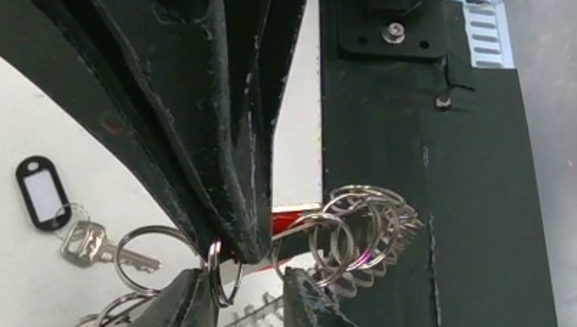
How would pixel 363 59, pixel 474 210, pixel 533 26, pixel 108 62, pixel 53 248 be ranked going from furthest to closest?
pixel 533 26, pixel 363 59, pixel 474 210, pixel 53 248, pixel 108 62

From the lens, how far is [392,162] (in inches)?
14.65

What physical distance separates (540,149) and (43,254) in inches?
11.79

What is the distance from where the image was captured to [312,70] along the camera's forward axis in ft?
1.30

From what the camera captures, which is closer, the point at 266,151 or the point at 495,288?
the point at 266,151

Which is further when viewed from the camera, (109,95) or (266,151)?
(266,151)

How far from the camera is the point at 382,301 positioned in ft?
1.09

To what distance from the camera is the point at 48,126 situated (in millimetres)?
356

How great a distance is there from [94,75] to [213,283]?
6.4 centimetres

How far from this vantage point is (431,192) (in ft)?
1.20

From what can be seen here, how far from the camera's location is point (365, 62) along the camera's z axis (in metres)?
0.40

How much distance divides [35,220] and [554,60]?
0.34m

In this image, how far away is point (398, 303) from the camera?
1.095 ft

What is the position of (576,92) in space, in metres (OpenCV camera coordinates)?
(0.186, -0.045, 0.417)

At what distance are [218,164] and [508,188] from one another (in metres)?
0.29

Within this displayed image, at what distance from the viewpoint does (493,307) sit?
339 mm

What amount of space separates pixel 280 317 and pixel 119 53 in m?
0.25

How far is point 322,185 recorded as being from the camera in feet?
1.19

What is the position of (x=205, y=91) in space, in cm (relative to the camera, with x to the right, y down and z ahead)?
(-1.3, -1.2, 10.1)

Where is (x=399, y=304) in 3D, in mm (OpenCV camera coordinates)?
(59, 76, 334)

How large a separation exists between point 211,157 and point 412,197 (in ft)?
0.87

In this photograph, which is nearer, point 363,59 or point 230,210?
point 230,210

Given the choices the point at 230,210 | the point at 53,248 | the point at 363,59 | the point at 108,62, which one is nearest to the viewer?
the point at 108,62
